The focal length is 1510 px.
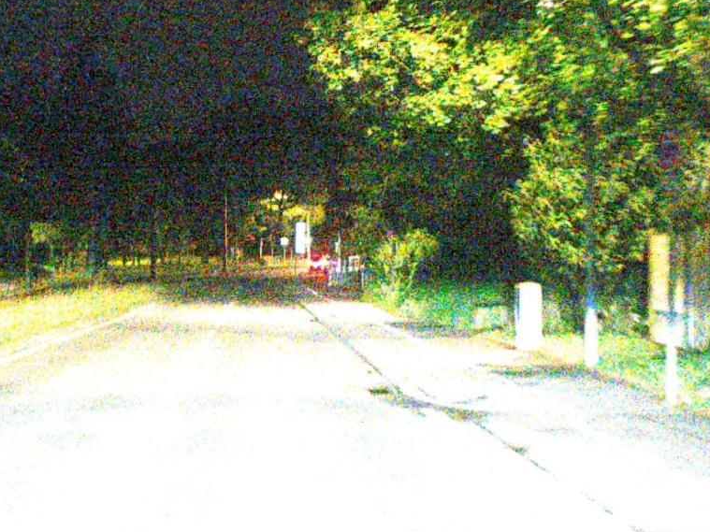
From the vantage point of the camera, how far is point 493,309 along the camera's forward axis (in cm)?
3597

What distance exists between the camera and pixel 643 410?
16.4m

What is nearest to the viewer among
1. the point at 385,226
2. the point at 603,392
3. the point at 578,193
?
the point at 603,392

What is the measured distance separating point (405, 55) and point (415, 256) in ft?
74.2

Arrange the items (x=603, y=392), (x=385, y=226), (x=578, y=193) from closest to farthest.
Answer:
(x=603, y=392), (x=578, y=193), (x=385, y=226)

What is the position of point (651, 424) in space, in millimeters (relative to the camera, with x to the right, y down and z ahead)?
(2921, 1493, 15008)

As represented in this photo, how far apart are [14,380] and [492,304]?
1772 centimetres

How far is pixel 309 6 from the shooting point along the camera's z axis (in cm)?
3005

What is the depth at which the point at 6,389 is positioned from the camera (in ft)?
61.7

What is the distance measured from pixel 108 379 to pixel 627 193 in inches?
416

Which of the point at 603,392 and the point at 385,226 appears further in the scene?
the point at 385,226

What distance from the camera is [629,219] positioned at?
88.2 ft

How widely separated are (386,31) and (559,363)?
9.05 meters

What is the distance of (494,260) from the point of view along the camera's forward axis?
40.5 m

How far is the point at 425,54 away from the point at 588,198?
12.8 feet

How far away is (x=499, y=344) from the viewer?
26504 mm

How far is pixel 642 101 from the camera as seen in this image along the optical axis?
2016 cm

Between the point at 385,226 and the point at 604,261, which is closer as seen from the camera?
the point at 604,261

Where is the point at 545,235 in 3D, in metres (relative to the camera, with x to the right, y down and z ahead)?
(3.44, -0.53, 27.40)

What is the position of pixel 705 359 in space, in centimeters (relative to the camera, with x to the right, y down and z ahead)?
(443, 113, 1930)

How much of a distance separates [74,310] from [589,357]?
68.4ft

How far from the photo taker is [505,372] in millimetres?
20702
